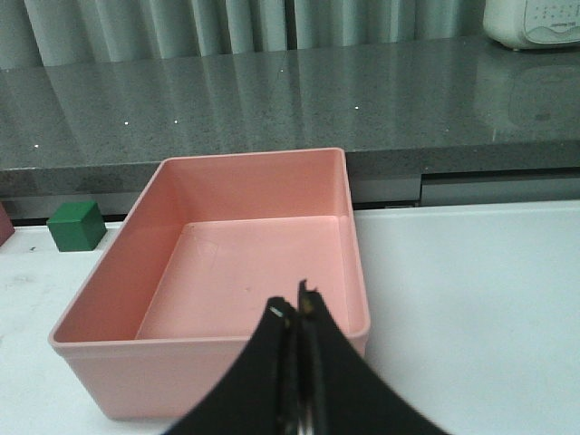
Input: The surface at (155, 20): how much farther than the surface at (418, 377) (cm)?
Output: 71 centimeters
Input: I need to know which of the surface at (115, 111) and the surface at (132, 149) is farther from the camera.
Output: The surface at (115, 111)
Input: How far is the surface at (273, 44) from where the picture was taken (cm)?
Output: 112 centimeters
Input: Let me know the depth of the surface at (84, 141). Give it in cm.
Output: 69 centimeters
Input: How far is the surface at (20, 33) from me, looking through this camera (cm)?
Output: 118 centimeters
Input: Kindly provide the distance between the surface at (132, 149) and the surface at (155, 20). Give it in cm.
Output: 60 centimeters
